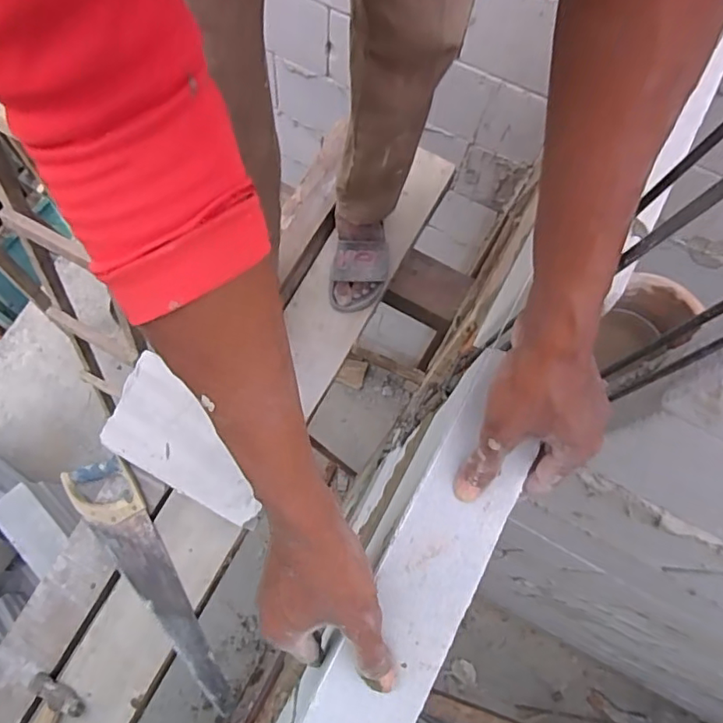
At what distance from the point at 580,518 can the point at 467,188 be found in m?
1.176

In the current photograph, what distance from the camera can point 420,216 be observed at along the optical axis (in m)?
1.237

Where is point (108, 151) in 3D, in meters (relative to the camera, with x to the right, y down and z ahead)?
(-0.111, -0.091, 0.238)

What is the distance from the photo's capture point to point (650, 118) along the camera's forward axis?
30.4 cm

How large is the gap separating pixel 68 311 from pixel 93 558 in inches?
52.98

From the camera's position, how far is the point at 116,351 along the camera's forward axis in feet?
6.532

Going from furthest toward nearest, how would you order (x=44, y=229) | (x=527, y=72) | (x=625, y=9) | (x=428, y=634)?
(x=44, y=229), (x=527, y=72), (x=428, y=634), (x=625, y=9)

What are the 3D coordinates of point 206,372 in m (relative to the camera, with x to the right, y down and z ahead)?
(-0.086, 0.007, 0.293)

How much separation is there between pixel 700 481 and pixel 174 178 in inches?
20.90

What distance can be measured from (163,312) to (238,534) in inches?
32.46

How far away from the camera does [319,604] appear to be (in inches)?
13.81

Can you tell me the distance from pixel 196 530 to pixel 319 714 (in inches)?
27.43

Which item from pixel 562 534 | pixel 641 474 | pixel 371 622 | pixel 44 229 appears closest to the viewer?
pixel 371 622

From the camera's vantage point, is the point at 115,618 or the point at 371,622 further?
the point at 115,618

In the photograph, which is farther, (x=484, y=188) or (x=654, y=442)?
(x=484, y=188)

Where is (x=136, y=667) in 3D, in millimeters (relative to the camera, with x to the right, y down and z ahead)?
(-414, 564, 922)

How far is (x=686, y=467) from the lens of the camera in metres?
0.527

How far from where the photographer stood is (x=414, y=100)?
799 millimetres

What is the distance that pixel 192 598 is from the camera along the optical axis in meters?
0.952

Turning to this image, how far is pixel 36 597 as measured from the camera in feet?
3.134

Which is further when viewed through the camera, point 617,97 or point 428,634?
point 428,634

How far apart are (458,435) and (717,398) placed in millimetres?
175

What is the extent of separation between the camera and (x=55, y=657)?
0.923 m
